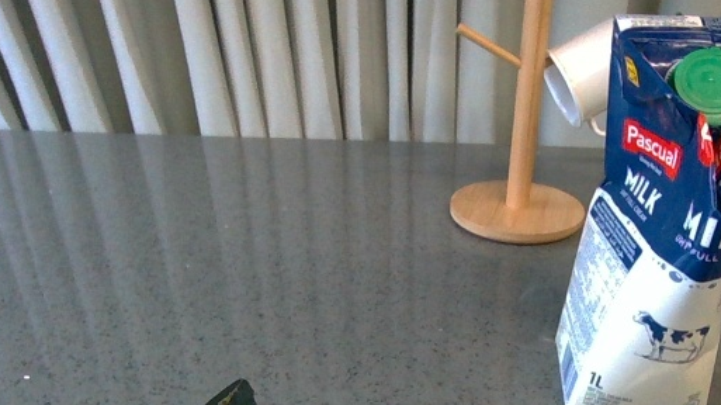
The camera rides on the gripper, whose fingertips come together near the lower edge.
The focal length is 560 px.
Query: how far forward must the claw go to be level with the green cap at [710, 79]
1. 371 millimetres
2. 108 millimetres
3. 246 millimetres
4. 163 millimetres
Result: 4
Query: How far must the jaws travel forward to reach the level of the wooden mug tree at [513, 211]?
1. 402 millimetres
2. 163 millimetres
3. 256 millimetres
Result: 1
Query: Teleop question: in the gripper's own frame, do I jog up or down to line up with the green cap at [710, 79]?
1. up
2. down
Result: 1
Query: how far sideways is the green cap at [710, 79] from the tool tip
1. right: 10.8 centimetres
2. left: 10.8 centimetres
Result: 1
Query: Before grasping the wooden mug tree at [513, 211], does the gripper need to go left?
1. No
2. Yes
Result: 1
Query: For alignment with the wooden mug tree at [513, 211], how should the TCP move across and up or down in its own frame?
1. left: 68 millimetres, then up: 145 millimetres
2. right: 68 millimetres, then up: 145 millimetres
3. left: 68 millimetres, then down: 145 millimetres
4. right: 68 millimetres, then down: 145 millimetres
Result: 4
